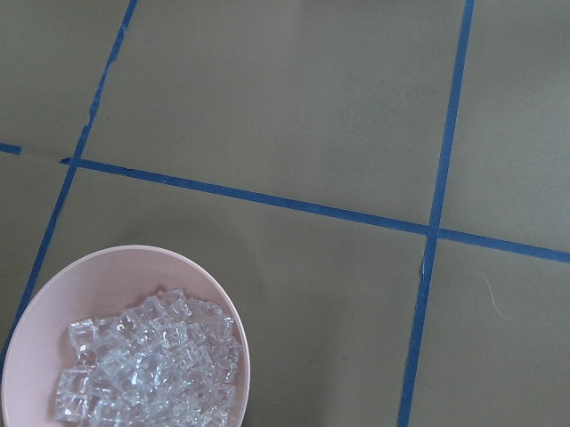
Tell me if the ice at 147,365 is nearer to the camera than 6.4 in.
No.
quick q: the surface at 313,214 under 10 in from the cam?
No.
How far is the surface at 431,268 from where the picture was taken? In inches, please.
Approximately 16.0 in.
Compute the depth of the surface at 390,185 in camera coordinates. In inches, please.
Approximately 16.9 in.
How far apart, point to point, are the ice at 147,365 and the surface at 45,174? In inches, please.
Approximately 10.3 in.
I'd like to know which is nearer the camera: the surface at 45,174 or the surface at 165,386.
The surface at 165,386.
